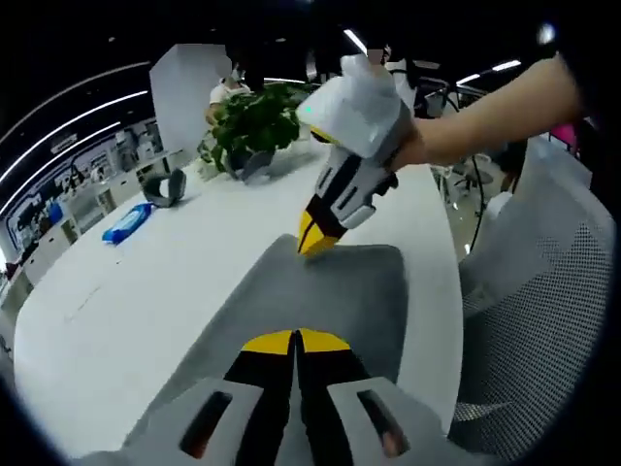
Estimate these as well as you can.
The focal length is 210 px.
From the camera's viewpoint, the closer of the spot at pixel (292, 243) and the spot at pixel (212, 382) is the spot at pixel (212, 382).
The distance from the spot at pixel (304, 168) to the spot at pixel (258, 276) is 44.1 cm.
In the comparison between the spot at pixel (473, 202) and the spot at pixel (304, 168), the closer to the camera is the spot at pixel (304, 168).
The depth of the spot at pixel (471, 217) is 146.4 cm.
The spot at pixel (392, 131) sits 12.9 cm from the camera.
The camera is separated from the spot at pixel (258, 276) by 25.0 cm.
